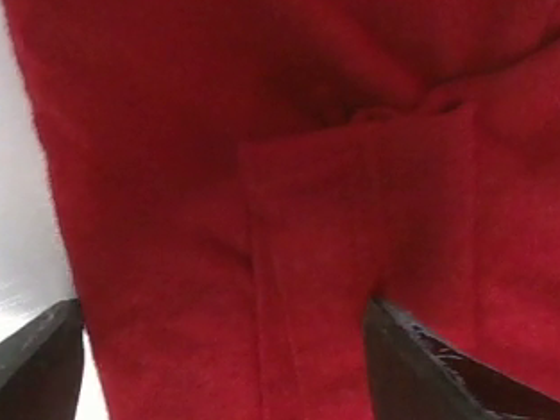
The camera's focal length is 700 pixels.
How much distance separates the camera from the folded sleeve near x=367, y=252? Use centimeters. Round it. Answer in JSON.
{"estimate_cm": 15}
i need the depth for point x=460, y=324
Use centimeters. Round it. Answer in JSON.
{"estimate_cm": 16}
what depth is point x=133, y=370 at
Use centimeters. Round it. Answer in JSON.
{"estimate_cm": 15}
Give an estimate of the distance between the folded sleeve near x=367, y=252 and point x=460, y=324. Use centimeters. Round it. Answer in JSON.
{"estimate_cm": 3}
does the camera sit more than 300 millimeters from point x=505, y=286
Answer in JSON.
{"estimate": false}
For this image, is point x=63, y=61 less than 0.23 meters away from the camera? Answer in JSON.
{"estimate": true}
